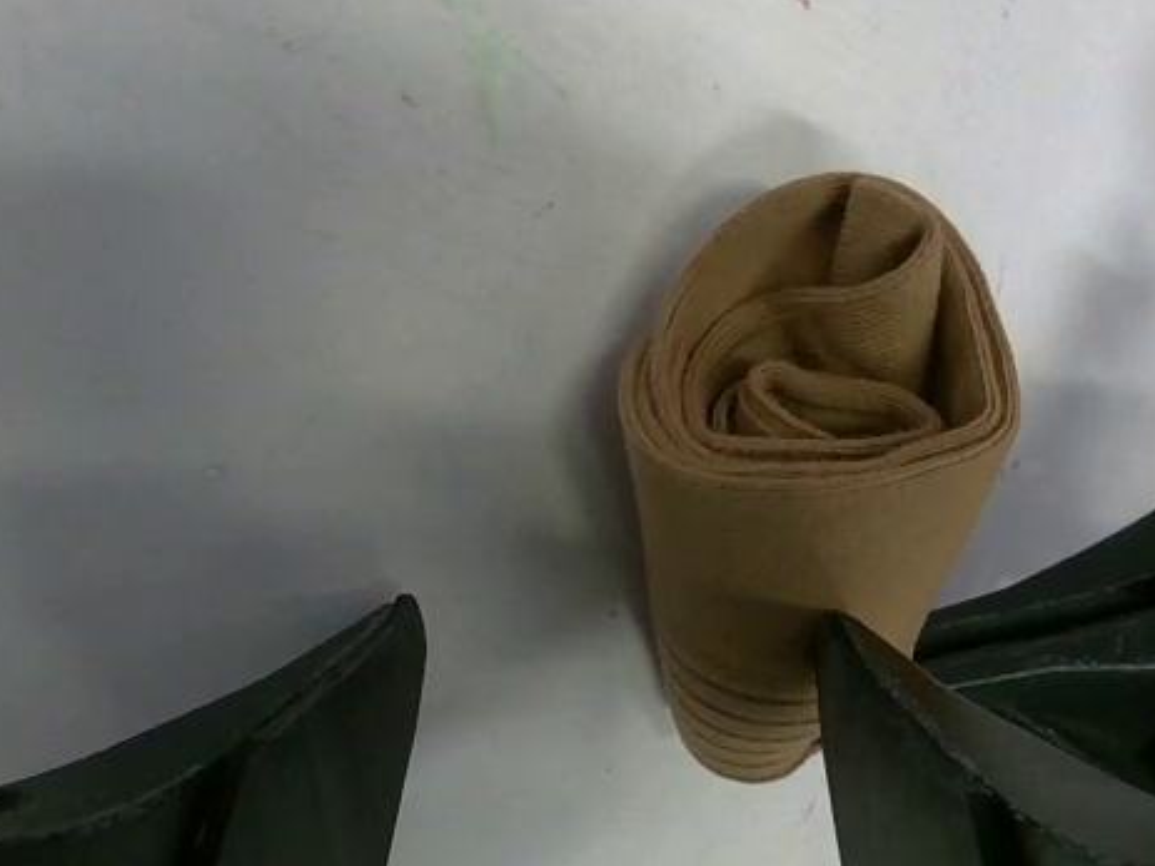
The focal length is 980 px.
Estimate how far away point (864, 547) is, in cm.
13.9
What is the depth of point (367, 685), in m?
0.121
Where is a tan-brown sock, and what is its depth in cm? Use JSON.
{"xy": [819, 398], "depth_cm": 15.0}
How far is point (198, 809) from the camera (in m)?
0.079
